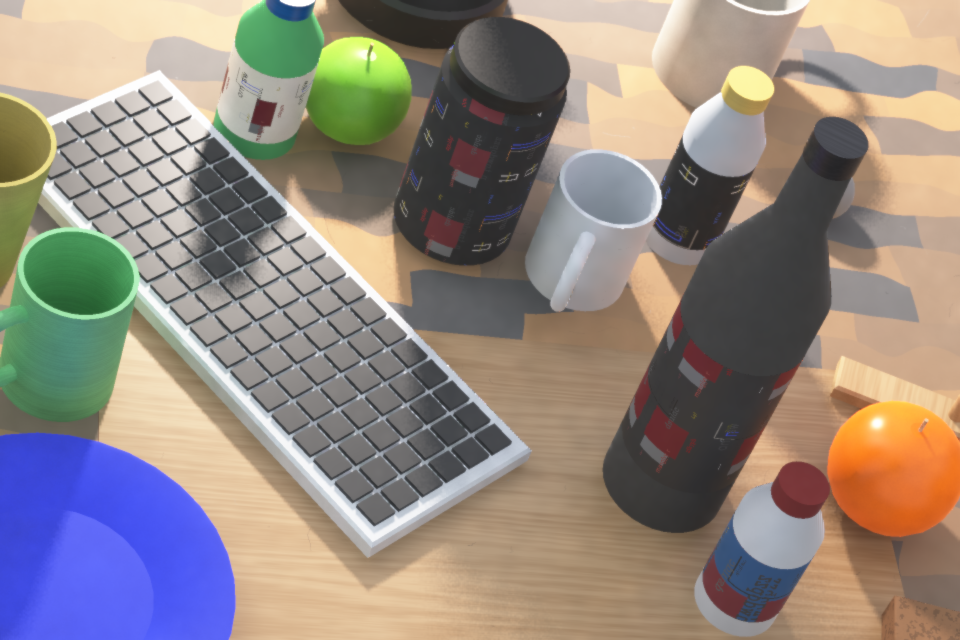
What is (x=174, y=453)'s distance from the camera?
146.1cm

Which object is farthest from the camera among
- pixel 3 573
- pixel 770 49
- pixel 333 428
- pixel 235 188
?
pixel 770 49

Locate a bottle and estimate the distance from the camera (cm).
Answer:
(733, 346), 139.5 cm

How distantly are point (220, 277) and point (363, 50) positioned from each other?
0.19 metres

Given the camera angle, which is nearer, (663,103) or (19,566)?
(19,566)

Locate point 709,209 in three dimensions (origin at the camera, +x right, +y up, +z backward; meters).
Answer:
(0.146, 0.070, -1.628)

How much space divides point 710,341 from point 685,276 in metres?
0.26

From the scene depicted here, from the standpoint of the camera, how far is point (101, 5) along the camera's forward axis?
1684 millimetres

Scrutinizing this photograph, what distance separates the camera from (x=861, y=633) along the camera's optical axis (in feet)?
4.94

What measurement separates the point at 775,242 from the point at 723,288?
41 mm

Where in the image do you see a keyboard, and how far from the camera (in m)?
(275, 316), 1.525 m

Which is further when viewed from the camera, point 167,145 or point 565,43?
point 565,43

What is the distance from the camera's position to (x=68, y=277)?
4.777 feet

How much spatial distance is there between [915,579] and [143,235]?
51.0 cm

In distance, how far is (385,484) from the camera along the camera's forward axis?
1.47 meters

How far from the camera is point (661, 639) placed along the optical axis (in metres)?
1.47

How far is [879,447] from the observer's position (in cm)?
151.2

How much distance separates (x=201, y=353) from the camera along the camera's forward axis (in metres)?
1.50

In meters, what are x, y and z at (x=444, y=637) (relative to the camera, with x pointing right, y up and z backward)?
(-0.020, -0.177, -1.426)
